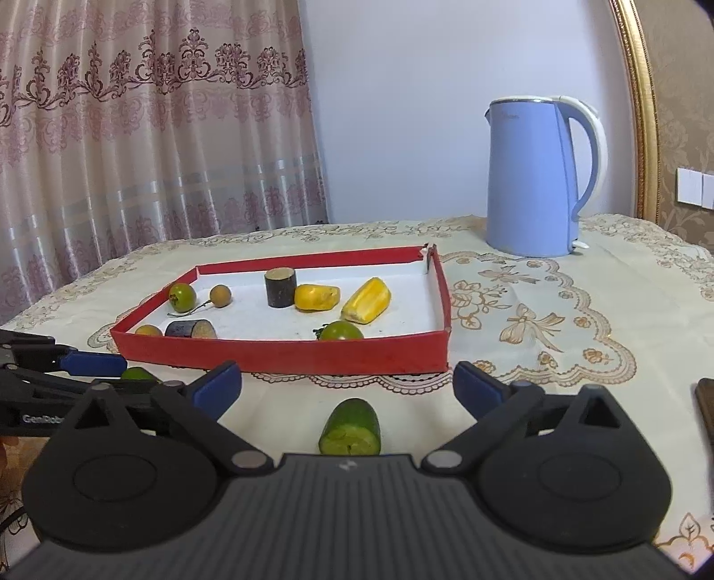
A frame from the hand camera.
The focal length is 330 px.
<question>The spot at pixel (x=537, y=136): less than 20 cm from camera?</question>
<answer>No</answer>
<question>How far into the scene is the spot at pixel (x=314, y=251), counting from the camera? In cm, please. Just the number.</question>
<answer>54.6</answer>
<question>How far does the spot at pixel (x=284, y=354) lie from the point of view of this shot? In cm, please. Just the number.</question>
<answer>23.4</answer>
